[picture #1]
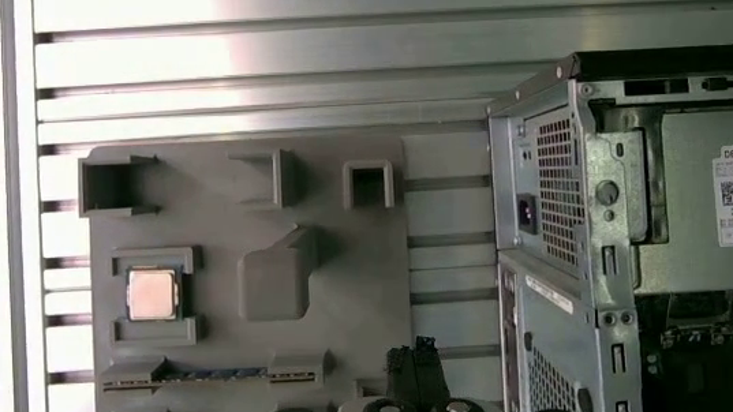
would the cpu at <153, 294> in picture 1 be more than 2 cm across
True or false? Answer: true
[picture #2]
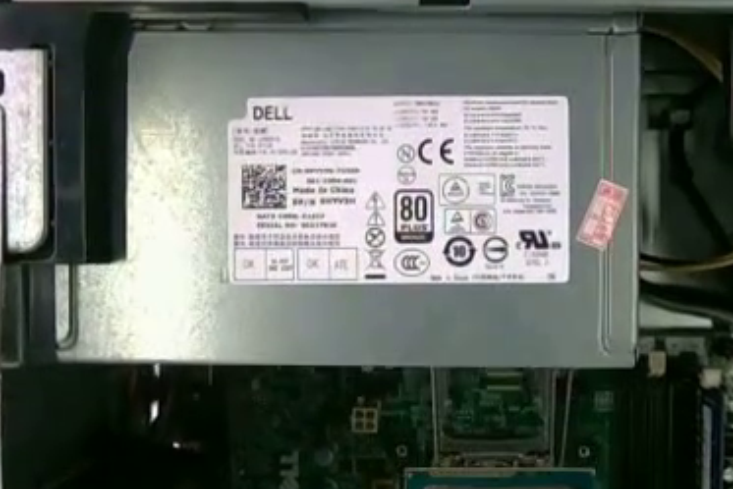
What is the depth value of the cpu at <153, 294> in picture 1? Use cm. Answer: 35.8 cm
